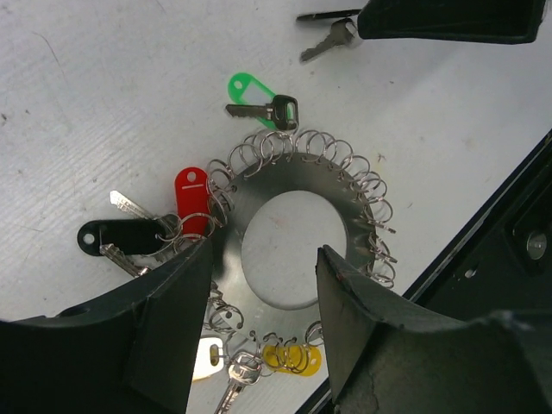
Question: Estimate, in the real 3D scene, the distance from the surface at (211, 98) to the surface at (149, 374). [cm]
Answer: 18.1

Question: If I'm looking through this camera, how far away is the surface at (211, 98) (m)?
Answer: 0.221

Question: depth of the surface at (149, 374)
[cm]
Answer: 7.9

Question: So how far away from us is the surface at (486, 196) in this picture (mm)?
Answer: 320

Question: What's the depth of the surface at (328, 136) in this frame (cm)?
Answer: 25.3

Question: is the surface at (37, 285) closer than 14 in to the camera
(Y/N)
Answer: Y

